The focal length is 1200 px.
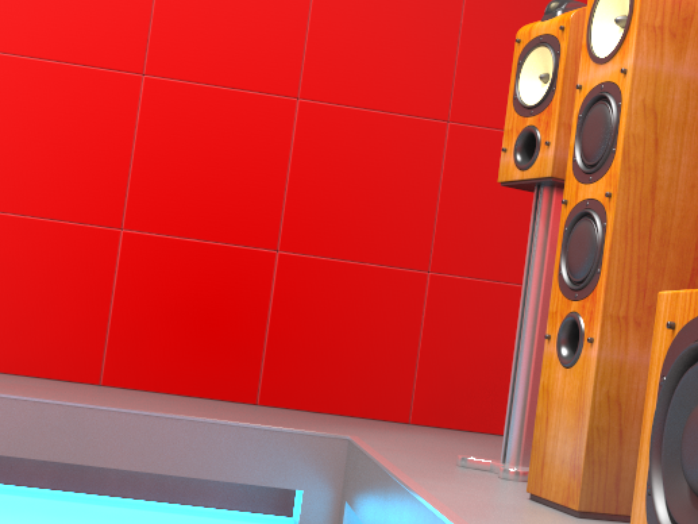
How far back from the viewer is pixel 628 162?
2.03 m

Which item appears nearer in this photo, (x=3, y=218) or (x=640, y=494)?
(x=640, y=494)

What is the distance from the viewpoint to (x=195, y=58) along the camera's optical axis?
152 inches

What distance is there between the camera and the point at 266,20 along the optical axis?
3.90 m

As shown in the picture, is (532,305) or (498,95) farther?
(498,95)

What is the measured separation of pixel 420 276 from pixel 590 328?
6.17 ft

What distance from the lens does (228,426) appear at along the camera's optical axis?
3.03 metres

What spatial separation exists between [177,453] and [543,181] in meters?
1.16

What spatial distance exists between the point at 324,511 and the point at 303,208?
3.83ft

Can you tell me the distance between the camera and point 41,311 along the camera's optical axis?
3.77 meters

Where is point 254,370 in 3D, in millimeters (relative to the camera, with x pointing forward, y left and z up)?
(3837, 303, -349)

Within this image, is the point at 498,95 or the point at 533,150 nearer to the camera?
the point at 533,150

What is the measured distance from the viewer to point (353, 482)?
287 centimetres

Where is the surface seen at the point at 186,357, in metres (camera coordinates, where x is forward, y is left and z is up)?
(3.82, 0.52, -0.30)

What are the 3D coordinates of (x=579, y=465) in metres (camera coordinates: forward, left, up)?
(2.01, -0.39, -0.34)

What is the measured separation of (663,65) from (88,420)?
1681mm

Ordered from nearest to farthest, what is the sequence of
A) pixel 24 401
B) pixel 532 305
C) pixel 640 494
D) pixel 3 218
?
pixel 640 494
pixel 532 305
pixel 24 401
pixel 3 218

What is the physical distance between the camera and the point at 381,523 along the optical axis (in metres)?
2.37

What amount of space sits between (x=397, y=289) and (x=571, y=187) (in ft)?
5.72

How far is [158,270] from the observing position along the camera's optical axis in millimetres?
3819

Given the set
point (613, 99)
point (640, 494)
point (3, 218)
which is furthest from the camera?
point (3, 218)

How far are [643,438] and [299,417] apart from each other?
6.81 feet

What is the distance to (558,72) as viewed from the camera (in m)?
2.57
